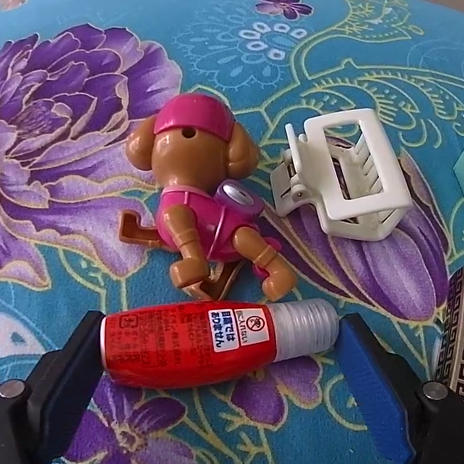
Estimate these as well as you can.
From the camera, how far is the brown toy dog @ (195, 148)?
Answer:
12.2 centimetres
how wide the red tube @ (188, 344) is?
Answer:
2.5 centimetres
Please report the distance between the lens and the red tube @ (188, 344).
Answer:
10.1 centimetres
